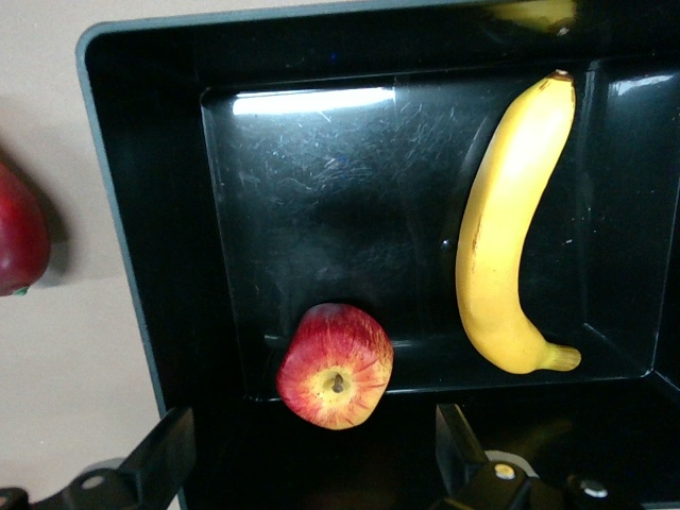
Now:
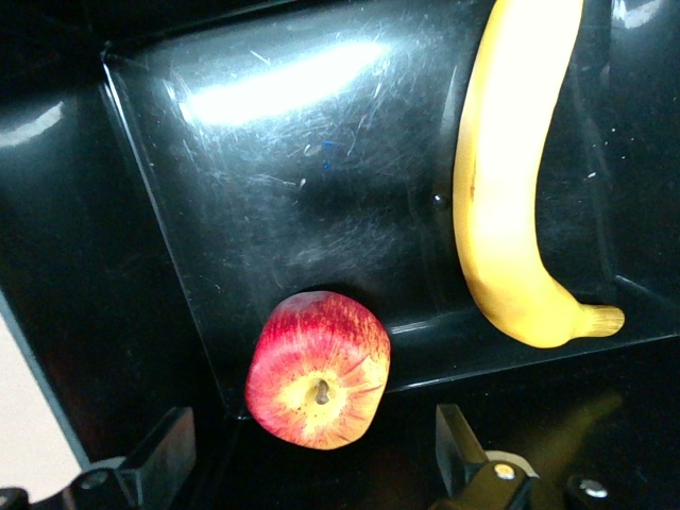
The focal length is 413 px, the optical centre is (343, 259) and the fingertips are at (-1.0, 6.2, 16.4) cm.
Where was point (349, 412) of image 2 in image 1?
[357, 401]
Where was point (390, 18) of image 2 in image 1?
[428, 101]
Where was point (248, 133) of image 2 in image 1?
[303, 171]
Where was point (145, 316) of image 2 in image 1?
[205, 305]
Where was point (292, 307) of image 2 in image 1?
[322, 314]
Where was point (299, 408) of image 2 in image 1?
[318, 393]
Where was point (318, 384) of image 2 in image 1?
[334, 377]
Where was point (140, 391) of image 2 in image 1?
[198, 363]
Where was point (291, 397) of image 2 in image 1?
[314, 384]
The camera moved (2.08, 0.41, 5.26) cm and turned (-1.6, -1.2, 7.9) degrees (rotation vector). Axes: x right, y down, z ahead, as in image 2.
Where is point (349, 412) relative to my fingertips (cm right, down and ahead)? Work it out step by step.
Match in image 1: (357, 401)
Lens distortion: small
Without the rotation = (357, 401) rotated by (1.6, 1.2, -7.9) degrees = (384, 385)
Shift in x = 384 - 349 = 35 px
Pixels from centre = 384 - 343 = 41 px
Depth = (focal length * move right - pixels from centre * move ahead) / shift = (413 * 2.08 - 41 * 5.26) / 35 = (859.04 - 215.66) / 35 = 643.38 / 35 = 18.4 cm
Right of the camera = (x - centre x) * depth / focal length = (349 - 343) * 18.4 / 413 = 0.3 cm
Down from the camera = (y - centre y) * depth / focal length = (412 - 259) * 18.4 / 413 = 6.8 cm
From the fingertips = (right, down, depth) - fingertips = (0.3, 6.8, 18.4) - (-1.0, 6.2, 16.4) = (1.3, 0.6, 2.0) cm
Between the fingers? no
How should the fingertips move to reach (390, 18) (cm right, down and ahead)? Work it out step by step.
Match in image 1: (428, 101)
Lens distortion: small
Without the rotation = (428, 101) rotated by (1.6, 1.2, -7.9) degrees = (414, 76)
Shift in y = 76 - 18 = 58 px
Pixels from centre = 76 - 259 = -183 px
Depth = (focal length * move down - pixels from centre * move ahead) / shift = (413 * 0.41 - (-183) * 5.26) / 58 = (169.33 - (-962.58)) / 58 = 1131.91 / 58 = 19.5 cm
Right of the camera = (x - centre x) * depth / focal length = (390 - 343) * 19.5 / 413 = 2.2 cm
Down from the camera = (y - centre y) * depth / focal length = (18 - 259) * 19.5 / 413 = -11.4 cm
From the fingertips = (right, down, depth) - fingertips = (2.2, -11.4, 19.5) - (-1.0, 6.2, 16.4) = (3.2, -17.6, 3.1) cm
Between the fingers? no
